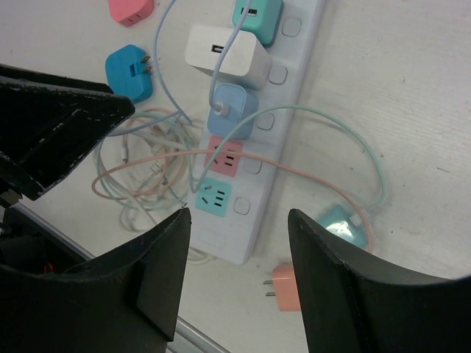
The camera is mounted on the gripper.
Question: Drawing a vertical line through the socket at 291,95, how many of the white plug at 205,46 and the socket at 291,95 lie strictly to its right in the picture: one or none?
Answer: none

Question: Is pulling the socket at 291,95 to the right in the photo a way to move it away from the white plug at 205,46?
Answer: yes

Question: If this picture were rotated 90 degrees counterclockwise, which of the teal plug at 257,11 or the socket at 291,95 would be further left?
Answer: the teal plug

